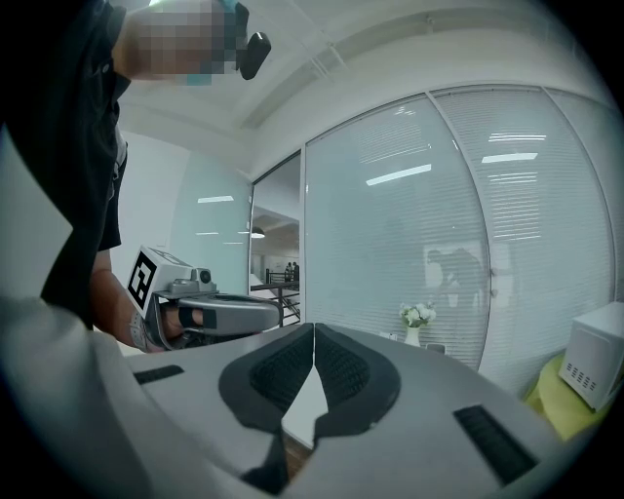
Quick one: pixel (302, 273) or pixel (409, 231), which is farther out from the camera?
pixel (302, 273)

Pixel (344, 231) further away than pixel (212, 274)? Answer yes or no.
no

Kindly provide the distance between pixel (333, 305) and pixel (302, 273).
12.5 in

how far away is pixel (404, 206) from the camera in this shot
27.1 in

